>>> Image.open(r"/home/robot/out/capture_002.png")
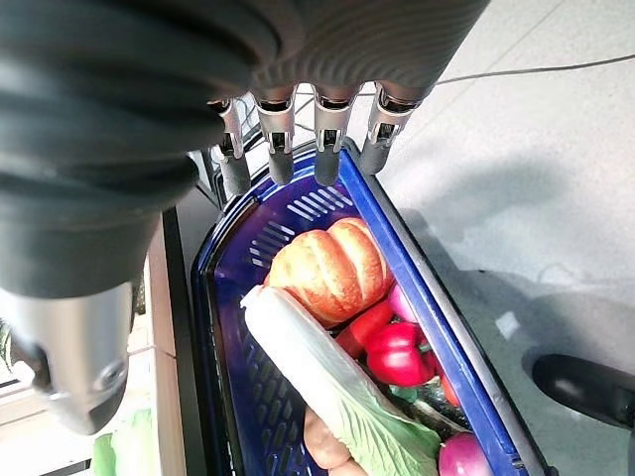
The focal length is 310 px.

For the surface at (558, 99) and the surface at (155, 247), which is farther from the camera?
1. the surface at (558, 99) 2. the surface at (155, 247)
1. the surface at (558, 99)
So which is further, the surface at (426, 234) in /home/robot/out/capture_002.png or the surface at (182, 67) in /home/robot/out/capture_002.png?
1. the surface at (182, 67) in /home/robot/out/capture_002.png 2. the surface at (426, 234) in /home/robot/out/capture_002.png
2. the surface at (426, 234) in /home/robot/out/capture_002.png
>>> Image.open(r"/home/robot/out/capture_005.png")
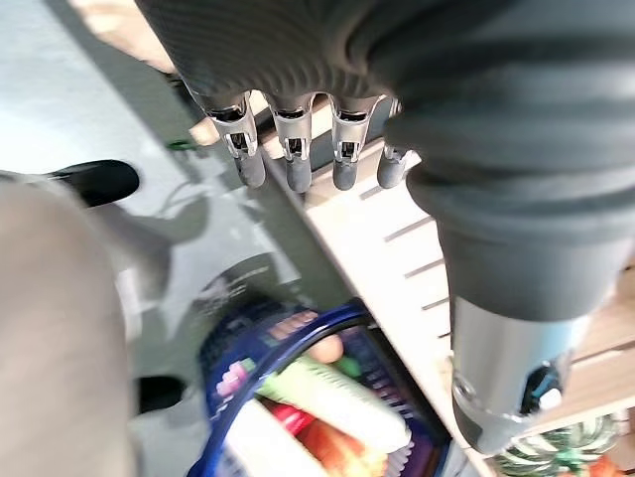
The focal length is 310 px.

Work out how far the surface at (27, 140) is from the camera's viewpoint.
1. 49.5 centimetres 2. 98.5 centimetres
1. 49.5 centimetres
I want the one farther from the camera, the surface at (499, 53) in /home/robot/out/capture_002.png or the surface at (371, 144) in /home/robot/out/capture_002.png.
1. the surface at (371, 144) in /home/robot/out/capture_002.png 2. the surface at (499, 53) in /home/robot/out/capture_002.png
2. the surface at (499, 53) in /home/robot/out/capture_002.png
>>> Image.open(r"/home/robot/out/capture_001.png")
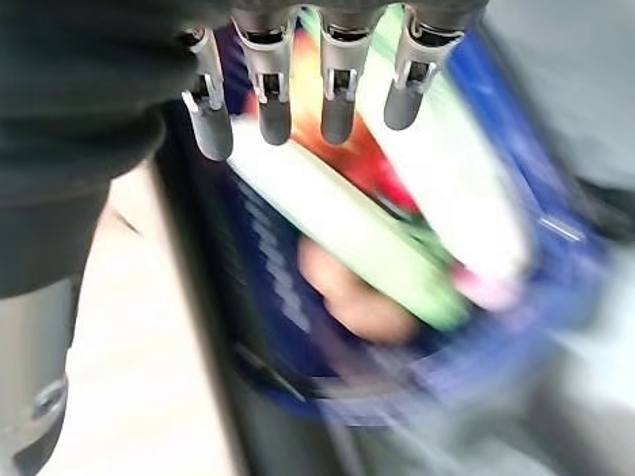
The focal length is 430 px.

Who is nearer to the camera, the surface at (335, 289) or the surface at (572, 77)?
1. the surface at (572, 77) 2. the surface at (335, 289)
2. the surface at (335, 289)
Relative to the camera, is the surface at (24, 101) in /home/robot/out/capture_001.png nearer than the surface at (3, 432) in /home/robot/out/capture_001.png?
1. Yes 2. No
1. Yes
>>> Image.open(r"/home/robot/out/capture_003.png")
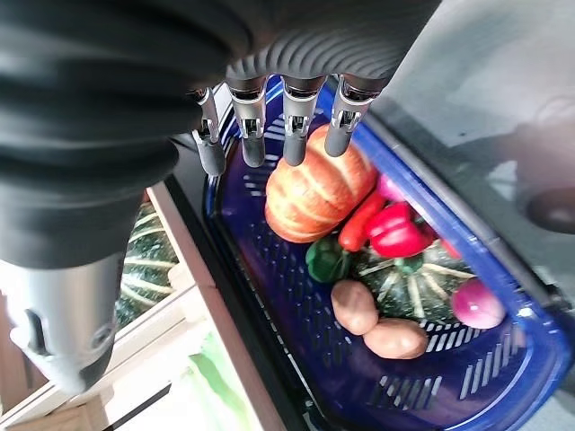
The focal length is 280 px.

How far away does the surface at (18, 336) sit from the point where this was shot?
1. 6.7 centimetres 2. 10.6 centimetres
1. 6.7 centimetres
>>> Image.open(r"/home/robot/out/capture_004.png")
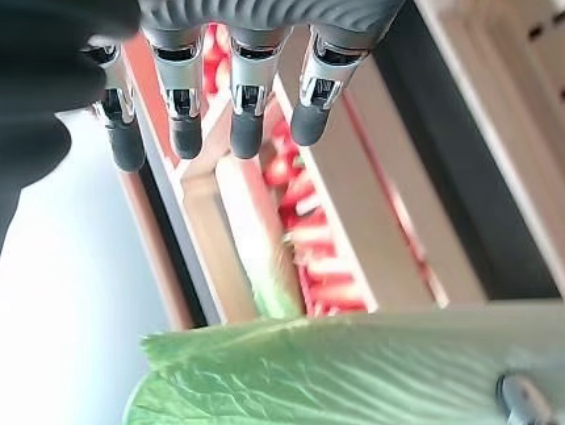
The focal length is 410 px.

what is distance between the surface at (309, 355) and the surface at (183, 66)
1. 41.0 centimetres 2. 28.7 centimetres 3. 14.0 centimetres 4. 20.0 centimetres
3. 14.0 centimetres
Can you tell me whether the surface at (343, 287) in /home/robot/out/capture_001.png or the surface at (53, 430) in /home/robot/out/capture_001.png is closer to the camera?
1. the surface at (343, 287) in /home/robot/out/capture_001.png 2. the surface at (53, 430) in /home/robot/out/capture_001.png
2. the surface at (53, 430) in /home/robot/out/capture_001.png
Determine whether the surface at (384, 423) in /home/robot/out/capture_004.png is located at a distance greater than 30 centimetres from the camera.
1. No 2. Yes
1. No
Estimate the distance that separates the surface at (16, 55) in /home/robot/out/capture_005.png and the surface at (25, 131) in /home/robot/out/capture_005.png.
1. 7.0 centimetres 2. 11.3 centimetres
2. 11.3 centimetres
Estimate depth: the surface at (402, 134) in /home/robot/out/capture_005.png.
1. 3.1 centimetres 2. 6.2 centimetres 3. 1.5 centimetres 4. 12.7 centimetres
2. 6.2 centimetres
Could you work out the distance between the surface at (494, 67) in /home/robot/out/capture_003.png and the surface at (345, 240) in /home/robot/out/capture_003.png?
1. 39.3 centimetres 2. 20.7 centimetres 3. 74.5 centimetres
1. 39.3 centimetres
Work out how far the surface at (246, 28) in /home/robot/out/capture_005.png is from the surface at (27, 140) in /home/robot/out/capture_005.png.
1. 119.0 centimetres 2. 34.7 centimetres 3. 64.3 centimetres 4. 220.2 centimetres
3. 64.3 centimetres
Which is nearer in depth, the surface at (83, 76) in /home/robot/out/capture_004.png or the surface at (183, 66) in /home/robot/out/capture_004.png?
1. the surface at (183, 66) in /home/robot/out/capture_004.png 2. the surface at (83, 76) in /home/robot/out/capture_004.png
2. the surface at (83, 76) in /home/robot/out/capture_004.png
